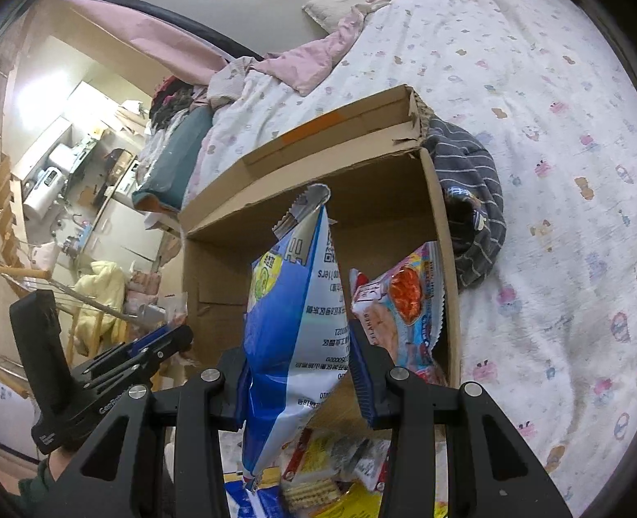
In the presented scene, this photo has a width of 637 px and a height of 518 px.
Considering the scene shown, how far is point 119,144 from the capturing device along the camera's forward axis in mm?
2039

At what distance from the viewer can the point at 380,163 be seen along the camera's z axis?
159 millimetres

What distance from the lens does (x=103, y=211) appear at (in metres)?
1.836

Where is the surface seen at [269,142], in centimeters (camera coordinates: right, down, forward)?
(-7.4, -18.2, 36.0)

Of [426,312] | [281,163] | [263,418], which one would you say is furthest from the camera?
[281,163]

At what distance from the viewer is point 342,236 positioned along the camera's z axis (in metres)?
0.279

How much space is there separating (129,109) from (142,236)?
1561 mm

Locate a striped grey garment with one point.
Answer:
(471,203)

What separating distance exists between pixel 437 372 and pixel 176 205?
590 mm

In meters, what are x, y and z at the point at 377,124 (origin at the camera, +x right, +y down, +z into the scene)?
(0.079, -0.175, 0.291)

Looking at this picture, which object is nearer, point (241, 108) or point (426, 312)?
point (426, 312)

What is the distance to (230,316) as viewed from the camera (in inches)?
12.69

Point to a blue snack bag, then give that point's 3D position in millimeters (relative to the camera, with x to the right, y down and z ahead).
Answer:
(290, 319), at (-9, 19, 80)

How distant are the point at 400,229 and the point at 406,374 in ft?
0.622

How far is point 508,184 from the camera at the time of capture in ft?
0.665

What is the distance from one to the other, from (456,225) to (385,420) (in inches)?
7.11

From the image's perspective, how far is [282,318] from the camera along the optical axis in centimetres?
8.0

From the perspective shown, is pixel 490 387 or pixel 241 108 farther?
pixel 241 108

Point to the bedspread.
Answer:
(561, 195)

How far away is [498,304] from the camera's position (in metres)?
0.183
